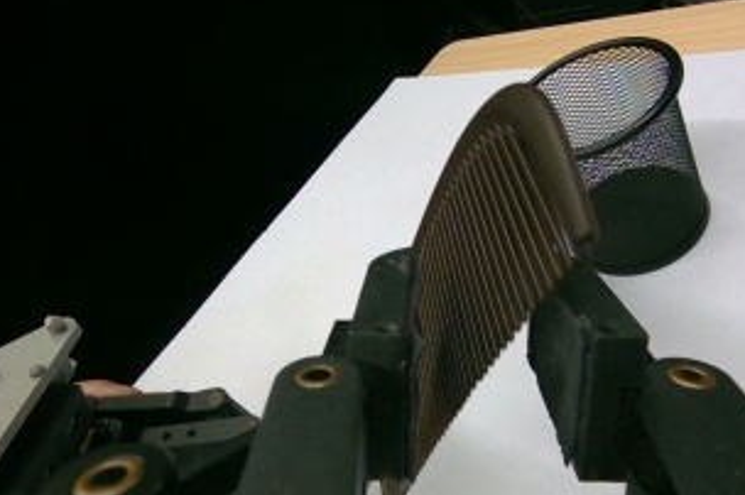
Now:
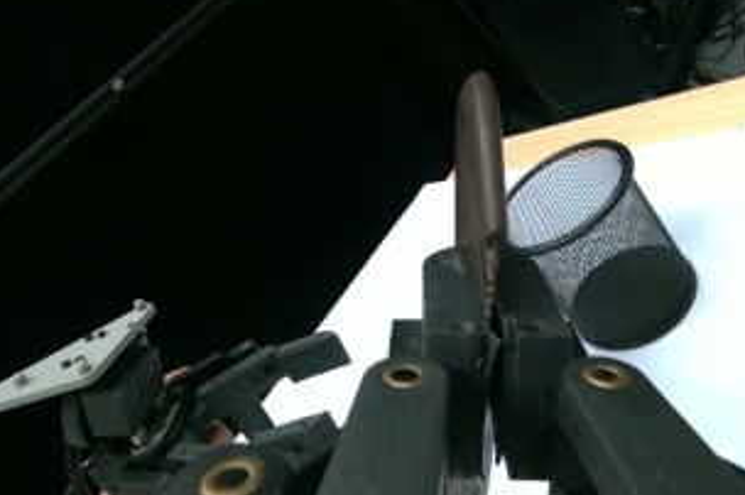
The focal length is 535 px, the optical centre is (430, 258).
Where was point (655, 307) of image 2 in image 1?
[665, 232]
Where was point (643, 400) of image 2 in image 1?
on the gripper
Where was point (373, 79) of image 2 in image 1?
out of view
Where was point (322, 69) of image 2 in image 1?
out of view
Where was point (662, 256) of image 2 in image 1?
[680, 179]
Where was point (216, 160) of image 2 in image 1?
[149, 27]
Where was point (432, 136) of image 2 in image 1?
[392, 30]
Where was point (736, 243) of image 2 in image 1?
out of view
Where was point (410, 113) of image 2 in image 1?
[371, 2]
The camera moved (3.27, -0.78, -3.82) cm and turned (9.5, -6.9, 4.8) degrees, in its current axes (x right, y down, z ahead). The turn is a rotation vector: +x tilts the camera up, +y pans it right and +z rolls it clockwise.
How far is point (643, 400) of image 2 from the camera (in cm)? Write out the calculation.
Match in image 1: it moves with the camera, so can't triangulate
Depth by eye ≈ 6.6 cm
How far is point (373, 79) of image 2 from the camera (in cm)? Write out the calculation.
Match in image 1: out of view, so can't triangulate
Depth by eye ≈ 152.1 cm
